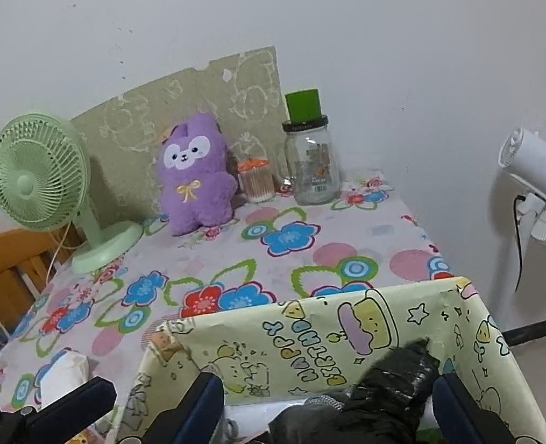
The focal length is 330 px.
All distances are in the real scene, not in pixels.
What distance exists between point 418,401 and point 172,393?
142mm

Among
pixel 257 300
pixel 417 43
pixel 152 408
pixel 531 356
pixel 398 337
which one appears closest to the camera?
pixel 152 408

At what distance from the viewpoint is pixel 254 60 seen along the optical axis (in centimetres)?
58.4

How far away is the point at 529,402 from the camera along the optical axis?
0.089 meters

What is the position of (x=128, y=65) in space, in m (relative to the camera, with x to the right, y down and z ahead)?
(-0.303, -0.332, 0.584)

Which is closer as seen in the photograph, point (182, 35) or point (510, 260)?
point (182, 35)

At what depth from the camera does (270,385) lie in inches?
8.01

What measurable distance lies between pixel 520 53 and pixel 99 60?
880mm

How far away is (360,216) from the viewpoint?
1.559 ft

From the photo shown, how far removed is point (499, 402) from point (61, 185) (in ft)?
1.954

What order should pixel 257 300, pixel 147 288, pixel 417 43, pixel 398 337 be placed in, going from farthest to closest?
pixel 417 43, pixel 147 288, pixel 257 300, pixel 398 337

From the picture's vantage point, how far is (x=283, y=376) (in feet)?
0.654

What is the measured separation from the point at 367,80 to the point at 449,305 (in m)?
0.535

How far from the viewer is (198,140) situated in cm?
58.3

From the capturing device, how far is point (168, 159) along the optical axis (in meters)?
0.583

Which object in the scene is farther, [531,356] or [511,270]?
[531,356]

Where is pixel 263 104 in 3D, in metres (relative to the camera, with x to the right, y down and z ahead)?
(-0.024, -0.231, 0.621)

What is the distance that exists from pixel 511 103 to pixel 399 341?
0.680 m

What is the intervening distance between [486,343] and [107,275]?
55.8 cm

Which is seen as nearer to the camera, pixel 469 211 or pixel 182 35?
pixel 182 35

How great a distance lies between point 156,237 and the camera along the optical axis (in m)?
0.606

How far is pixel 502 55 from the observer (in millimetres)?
522

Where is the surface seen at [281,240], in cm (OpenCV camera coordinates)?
(1.2, 2.6, 46.5)
